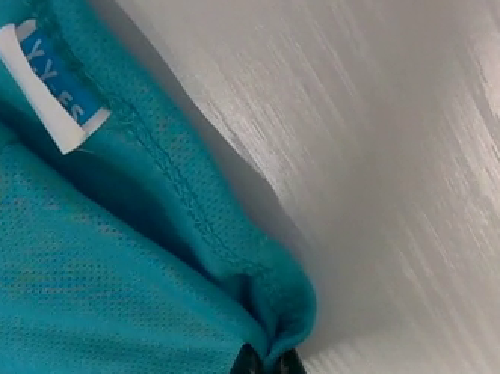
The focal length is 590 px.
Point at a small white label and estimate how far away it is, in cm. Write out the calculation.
Location: (70, 110)
Opposite edges: (0, 28), (88, 135)
Apparent size = √((88 - 0)² + (135 - 28)²) = 139 px
Real size ≈ 2.7 cm
Depth = focal length · real size / apparent size = 590 · 2.7 / 139 = 11.5 cm
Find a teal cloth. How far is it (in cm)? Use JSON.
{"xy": [12, 302], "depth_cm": 14.7}
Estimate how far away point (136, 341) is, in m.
0.148
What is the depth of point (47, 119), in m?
0.120
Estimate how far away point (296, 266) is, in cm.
13.5
